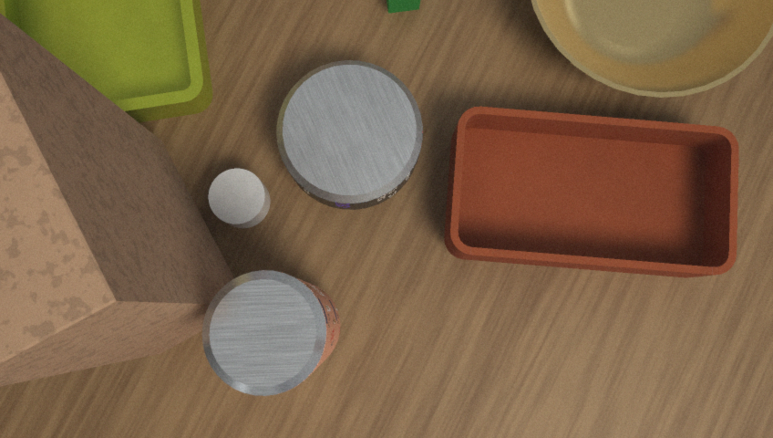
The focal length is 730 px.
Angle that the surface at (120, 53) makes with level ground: 0 degrees
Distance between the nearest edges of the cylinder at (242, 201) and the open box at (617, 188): 11 centimeters
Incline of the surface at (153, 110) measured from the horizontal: 89 degrees
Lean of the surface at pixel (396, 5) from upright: 0 degrees
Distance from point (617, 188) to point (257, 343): 25 centimeters
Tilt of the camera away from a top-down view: 7 degrees
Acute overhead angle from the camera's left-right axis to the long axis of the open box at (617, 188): 5 degrees
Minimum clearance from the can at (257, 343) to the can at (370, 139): 5 centimeters
